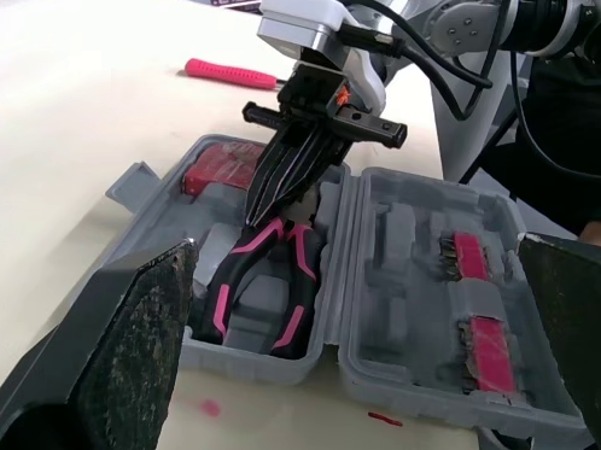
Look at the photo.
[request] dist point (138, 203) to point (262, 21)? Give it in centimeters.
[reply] 12
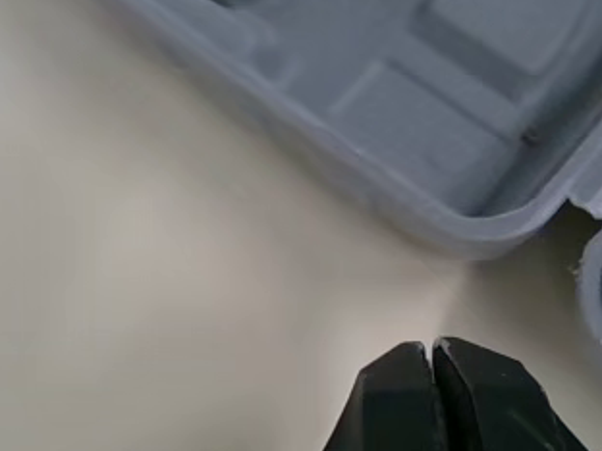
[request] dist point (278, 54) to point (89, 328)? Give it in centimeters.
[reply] 7
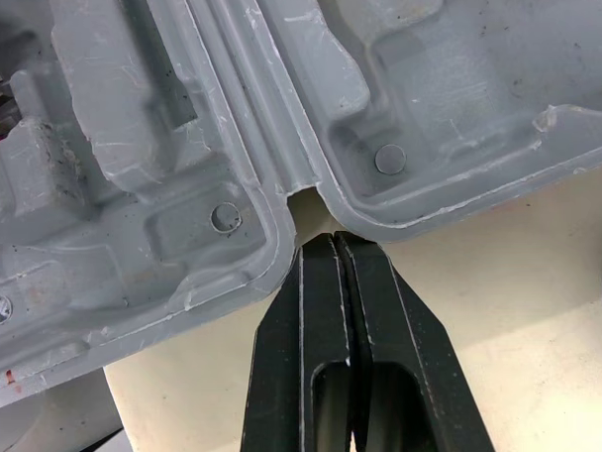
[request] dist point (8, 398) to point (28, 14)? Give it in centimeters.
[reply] 12
